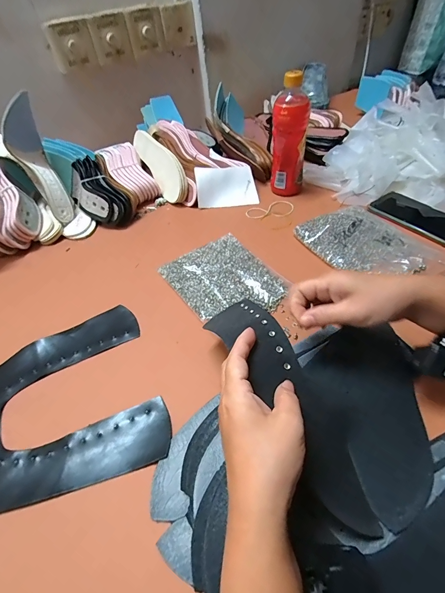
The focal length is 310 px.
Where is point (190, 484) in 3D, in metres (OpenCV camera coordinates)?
(-0.030, 0.175, 0.289)

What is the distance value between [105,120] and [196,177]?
1.171ft

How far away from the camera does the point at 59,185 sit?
2.016ft

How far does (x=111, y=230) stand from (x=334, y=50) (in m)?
0.986

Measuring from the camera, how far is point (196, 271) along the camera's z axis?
48.9 cm

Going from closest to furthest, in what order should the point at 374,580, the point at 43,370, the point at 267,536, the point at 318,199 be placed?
the point at 267,536 → the point at 374,580 → the point at 43,370 → the point at 318,199

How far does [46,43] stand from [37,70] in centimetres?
5.6

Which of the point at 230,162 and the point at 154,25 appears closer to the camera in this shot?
the point at 230,162

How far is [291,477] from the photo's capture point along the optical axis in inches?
7.96

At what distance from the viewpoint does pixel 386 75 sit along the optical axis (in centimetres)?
76.5

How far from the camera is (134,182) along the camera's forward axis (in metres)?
0.644

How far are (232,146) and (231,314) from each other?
1.538 feet

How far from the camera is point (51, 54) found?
26.11 inches

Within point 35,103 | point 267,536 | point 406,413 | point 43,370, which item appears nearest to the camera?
point 267,536

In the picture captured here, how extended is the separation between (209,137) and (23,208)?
0.429 m

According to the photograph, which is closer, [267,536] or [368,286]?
[267,536]

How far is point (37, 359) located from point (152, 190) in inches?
16.01

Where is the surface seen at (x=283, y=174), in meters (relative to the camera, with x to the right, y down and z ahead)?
(0.121, -0.241, 0.616)

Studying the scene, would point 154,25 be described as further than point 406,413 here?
Yes

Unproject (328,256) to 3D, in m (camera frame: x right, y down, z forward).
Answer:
(0.170, -0.064, 0.498)

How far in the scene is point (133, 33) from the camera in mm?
706

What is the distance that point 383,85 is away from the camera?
0.771 meters

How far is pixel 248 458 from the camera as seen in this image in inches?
8.22
